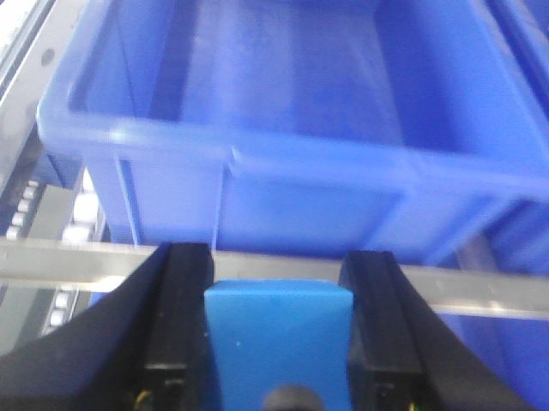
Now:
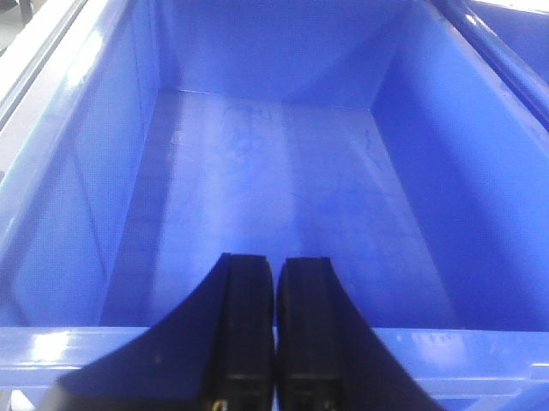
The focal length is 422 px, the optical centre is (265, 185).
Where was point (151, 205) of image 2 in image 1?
[172, 85]
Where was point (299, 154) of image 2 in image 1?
[302, 52]
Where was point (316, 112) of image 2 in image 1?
[321, 16]
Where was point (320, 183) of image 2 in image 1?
[317, 77]
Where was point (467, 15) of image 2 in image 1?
out of view
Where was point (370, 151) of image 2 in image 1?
[366, 53]
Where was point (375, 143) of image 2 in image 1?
[372, 46]
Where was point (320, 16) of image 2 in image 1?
out of view
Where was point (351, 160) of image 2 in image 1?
[348, 59]
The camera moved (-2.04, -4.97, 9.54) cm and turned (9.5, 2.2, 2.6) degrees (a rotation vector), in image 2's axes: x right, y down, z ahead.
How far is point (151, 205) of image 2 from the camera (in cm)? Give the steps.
Match in image 1: (172, 85)
Lens distortion: small
Without the rotation = (172, 85) rotated by (-9.5, -2.2, -2.6) degrees = (154, 161)
Shift in y = 161 - 205 = -44 px
Pixels from centre = 161 - 185 = -24 px
Depth = (focal length * move down - pixels from centre * move ahead) / shift = (422 * (-4.97) - (-24) * 9.54) / (-44) = (-2097.34 - (-228.96)) / (-44) = -1868.38 / (-44) = 42.5 cm
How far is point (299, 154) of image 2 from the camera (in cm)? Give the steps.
Match in image 1: (302, 52)
Lens distortion: small
Without the rotation = (302, 52) rotated by (-9.5, -2.2, -2.6) degrees = (280, 125)
Shift in y = 125 - 154 = -29 px
Pixels from centre = 125 - 185 = -60 px
Depth = (focal length * move down - pixels from centre * move ahead) / shift = (422 * (-4.97) - (-60) * 9.54) / (-29) = (-2097.34 - (-572.4)) / (-29) = -1524.94 / (-29) = 52.6 cm
